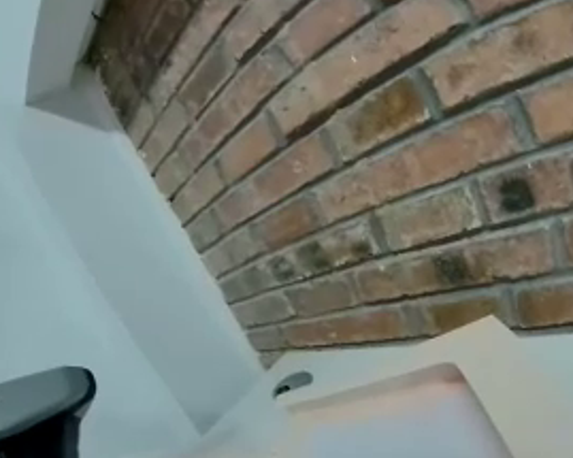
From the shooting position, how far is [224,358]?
593 mm

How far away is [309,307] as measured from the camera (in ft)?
1.599

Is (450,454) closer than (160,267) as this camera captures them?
Yes

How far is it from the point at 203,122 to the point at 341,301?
0.329 meters

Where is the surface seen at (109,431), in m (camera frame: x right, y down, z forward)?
(-0.308, 0.337, 0.431)

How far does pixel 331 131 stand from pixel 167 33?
0.296m

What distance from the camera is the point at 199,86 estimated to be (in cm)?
46.4

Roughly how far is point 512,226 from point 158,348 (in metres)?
0.547

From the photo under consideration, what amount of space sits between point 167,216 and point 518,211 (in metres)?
0.551

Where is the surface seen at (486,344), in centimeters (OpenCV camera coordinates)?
(17.1, 8.6, 24.2)

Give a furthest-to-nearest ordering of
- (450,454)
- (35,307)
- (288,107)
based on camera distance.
1. (35,307)
2. (288,107)
3. (450,454)

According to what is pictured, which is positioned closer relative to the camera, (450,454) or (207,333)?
(450,454)

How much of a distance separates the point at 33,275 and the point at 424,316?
2.125 ft

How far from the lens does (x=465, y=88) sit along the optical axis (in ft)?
0.939

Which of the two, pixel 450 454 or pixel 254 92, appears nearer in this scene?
pixel 450 454

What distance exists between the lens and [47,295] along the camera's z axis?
494 mm

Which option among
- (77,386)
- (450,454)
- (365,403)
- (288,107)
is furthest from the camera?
(288,107)

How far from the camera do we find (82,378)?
0.176 m

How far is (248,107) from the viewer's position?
43.2 centimetres

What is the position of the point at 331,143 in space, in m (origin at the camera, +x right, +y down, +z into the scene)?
(0.051, -0.098, 0.385)

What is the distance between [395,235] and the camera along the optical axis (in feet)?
1.223

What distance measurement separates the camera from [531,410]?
0.155m

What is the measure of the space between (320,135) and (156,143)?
1.066ft
